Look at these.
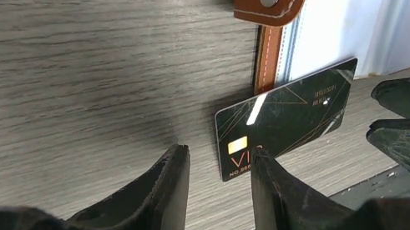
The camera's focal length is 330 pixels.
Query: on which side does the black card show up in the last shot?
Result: right
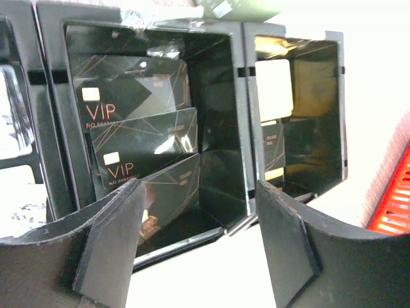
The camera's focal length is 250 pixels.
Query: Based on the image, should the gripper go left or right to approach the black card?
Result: left
